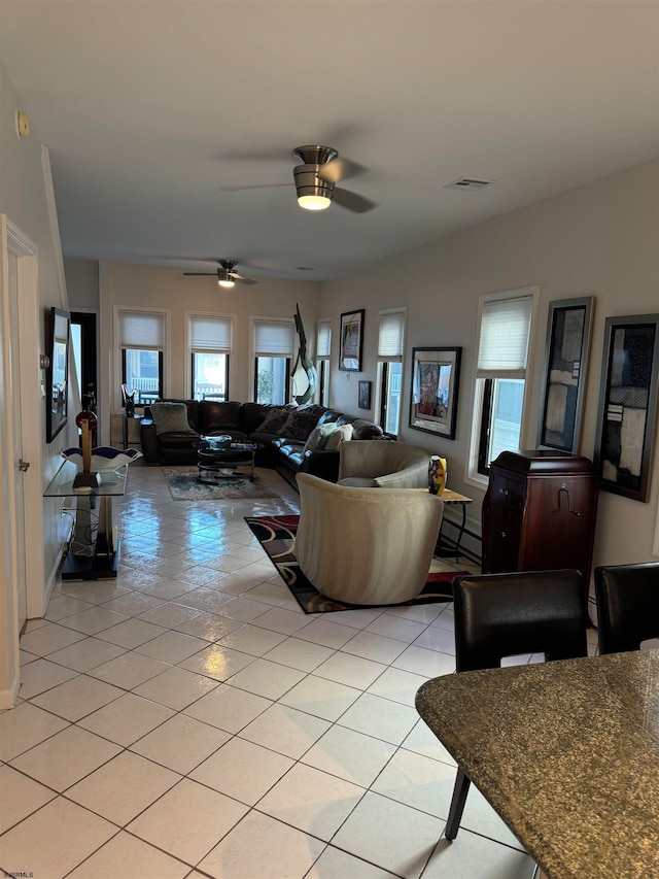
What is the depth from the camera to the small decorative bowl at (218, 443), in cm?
748.4
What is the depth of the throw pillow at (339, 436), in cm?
626.6
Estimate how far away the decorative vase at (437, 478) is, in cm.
484.0
